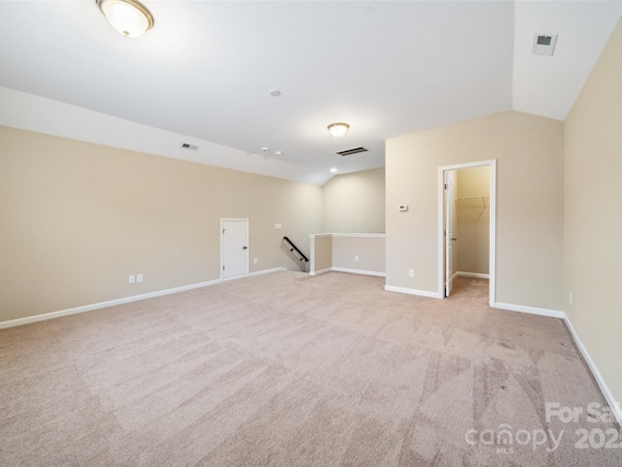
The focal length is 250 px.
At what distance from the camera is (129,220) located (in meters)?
4.18

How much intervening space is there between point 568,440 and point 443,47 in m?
2.99

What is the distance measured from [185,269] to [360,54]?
4661 mm

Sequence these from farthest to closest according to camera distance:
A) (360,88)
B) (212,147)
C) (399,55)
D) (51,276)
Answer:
(212,147)
(51,276)
(360,88)
(399,55)

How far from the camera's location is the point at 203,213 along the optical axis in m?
5.25

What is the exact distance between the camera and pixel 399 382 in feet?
6.52

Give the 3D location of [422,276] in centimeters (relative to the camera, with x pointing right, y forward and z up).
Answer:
(193, 429, -74)

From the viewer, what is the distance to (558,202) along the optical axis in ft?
10.6

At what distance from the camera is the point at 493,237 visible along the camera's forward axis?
364 cm

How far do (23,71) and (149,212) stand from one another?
7.61 ft

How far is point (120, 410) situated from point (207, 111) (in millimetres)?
3391

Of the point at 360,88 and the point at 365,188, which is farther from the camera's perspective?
the point at 365,188

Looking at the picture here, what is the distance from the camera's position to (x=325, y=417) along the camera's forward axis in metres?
1.63

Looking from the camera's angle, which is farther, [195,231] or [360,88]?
[195,231]

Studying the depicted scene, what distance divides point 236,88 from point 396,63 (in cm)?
174

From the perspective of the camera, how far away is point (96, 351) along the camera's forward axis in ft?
8.28

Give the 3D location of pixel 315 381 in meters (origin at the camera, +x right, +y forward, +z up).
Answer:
(0.03, 2.01, -1.20)

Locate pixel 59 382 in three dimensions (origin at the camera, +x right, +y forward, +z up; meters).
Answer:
(-2.09, 2.03, -1.24)

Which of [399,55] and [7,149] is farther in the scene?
[7,149]

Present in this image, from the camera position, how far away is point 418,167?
4.28 metres

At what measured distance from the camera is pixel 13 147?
3149 mm

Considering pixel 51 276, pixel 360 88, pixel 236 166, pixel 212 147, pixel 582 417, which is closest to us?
pixel 582 417

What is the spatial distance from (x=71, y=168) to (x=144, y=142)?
1076mm
